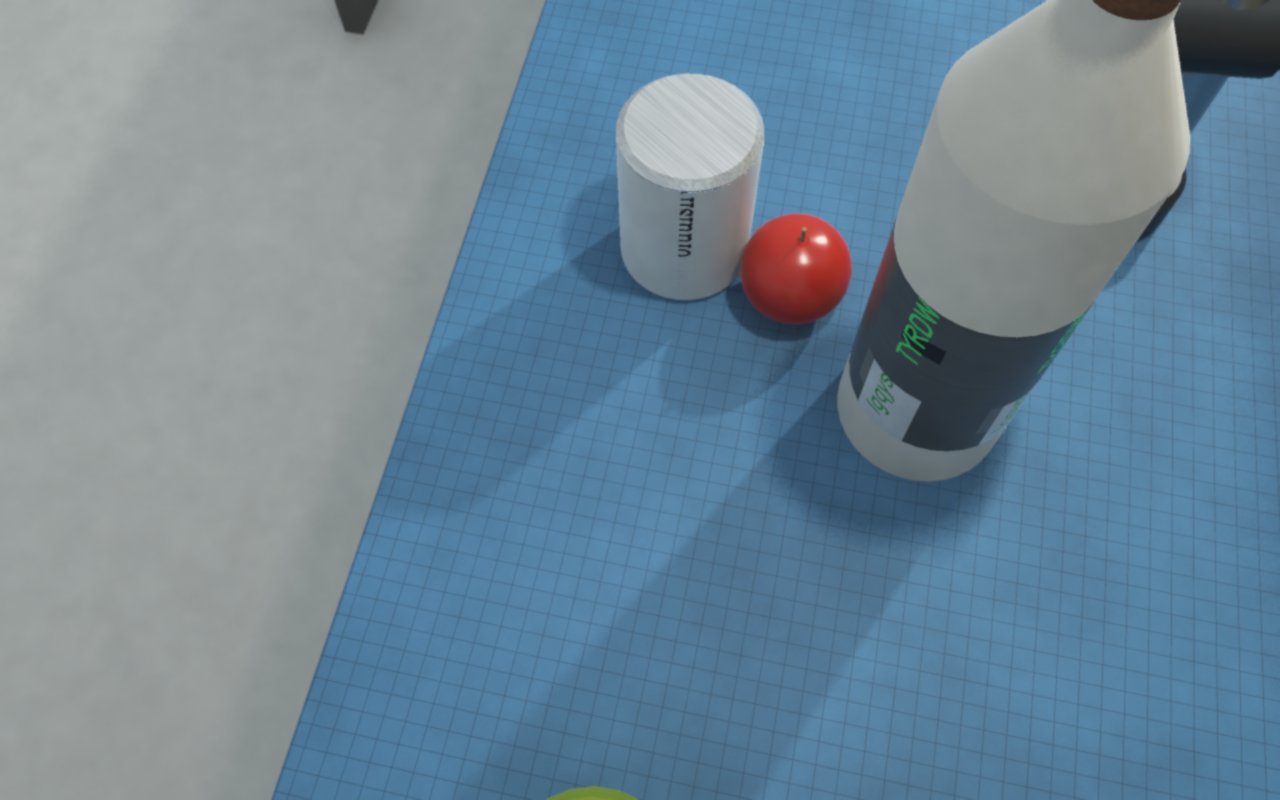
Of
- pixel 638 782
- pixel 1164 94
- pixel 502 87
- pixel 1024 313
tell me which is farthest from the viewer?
pixel 502 87

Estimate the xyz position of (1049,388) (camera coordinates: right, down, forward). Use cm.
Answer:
(22.4, -0.6, 60.2)

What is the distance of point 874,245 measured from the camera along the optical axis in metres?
0.644

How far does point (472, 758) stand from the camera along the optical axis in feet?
1.703

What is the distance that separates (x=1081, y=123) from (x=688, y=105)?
23.9cm

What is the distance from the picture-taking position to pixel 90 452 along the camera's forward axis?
5.331 ft

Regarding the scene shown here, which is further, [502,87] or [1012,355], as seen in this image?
[502,87]

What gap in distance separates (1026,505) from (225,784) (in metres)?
1.205

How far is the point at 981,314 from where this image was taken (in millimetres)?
430

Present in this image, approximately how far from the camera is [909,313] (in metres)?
0.462

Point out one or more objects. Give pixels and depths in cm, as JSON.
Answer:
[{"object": "can", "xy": [687, 183], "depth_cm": 53.1}]

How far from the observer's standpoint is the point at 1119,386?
0.602 metres

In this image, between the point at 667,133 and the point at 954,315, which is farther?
the point at 667,133

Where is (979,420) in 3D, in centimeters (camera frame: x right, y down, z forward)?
(15.8, 1.0, 51.1)

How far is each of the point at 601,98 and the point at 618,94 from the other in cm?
1.1

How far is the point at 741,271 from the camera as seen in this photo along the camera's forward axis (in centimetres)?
60.0

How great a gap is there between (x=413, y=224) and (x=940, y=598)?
1.406 metres

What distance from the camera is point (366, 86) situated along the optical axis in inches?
75.89
